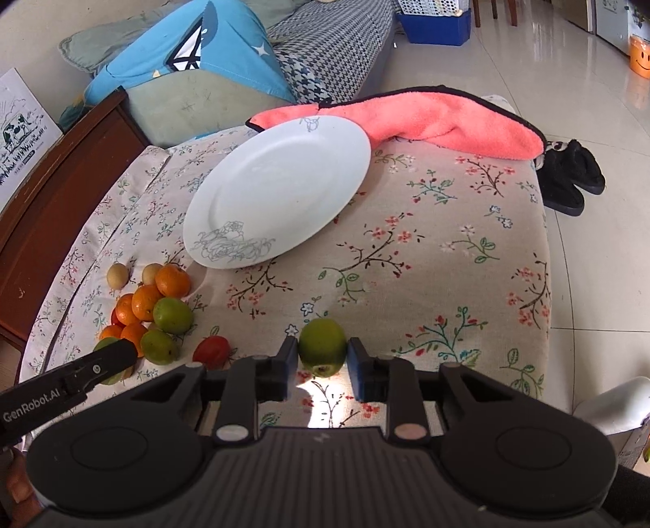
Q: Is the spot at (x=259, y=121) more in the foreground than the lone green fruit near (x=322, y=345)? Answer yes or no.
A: no
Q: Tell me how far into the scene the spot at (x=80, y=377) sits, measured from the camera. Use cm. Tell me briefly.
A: Relative to the camera, the spot at (x=80, y=377) sits at a depth of 10.2 centimeters.
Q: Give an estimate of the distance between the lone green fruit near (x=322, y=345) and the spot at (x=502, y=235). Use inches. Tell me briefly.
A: distance from the lone green fruit near (x=322, y=345) to the spot at (x=502, y=235) is roughly 5.8 inches
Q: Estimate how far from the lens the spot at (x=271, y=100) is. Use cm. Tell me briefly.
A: The z-distance from the camera to the spot at (x=271, y=100) is 40.5 centimeters.
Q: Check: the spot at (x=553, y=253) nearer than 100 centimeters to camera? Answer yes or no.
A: yes
